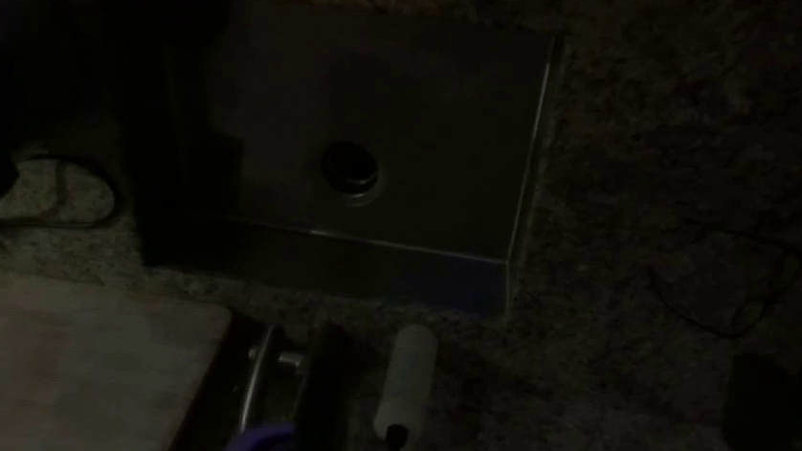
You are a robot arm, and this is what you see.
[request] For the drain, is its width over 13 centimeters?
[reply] No
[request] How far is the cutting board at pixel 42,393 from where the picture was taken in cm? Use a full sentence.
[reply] The range from the camera to the cutting board at pixel 42,393 is 89.4 centimeters.
